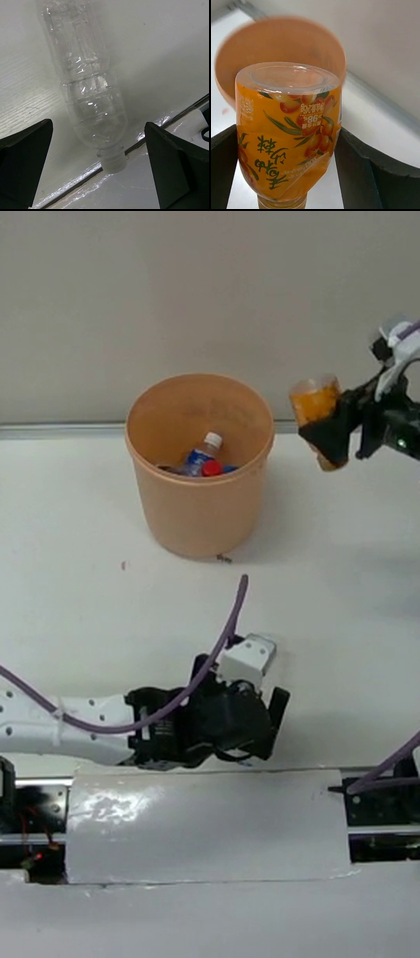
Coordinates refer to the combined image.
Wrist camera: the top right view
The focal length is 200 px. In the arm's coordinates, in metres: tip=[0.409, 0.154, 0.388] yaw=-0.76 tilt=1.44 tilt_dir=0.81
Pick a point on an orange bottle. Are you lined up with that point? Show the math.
Orange bottle: at (287, 131)
Going straight down, the gripper lands at: (290, 199)
Error right in the picture ~ 0.002 m
Error up in the picture ~ -0.021 m, after correcting for the viewing angle (in raw pixels, the point is above the landing spot)
Picture right, in the arm's axes = (cos(yaw), sin(yaw)) = (cos(-0.76), sin(-0.76)) = (0.725, -0.689)
Picture up, in the arm's axes = (-sin(yaw), cos(yaw)) = (0.689, 0.725)
Move = error right * picture right + error up * picture up = 0.002 * (0.725, -0.689) + (-0.021) * (0.689, 0.725) = (-0.013, -0.017) m
Goal = tip + move = (0.409, 0.154) + (-0.013, -0.017) = (0.396, 0.137) m
Length of the move = sqrt((-0.013)**2 + (-0.017)**2) = 0.021 m
Lined up (within 0.02 m)? 0.021 >= 0.02, so no
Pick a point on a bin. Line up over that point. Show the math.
Bin: at (228, 59)
Going straight down, the gripper lands at: (290, 199)
Error right in the picture ~ -0.124 m
Error up in the picture ~ 0.224 m
Picture right, in the arm's axes = (cos(yaw), sin(yaw)) = (cos(-0.76), sin(-0.76)) = (0.725, -0.689)
Picture up, in the arm's axes = (-sin(yaw), cos(yaw)) = (0.689, 0.725)
Move = error right * picture right + error up * picture up = -0.124 * (0.725, -0.689) + 0.224 * (0.689, 0.725) = (0.064, 0.248) m
Goal = tip + move = (0.409, 0.154) + (0.064, 0.248) = (0.473, 0.402) m
Length of the move = sqrt(0.064**2 + 0.248**2) = 0.256 m
Lined up to begin with (within 0.02 m)? 0.256 >= 0.02, so no
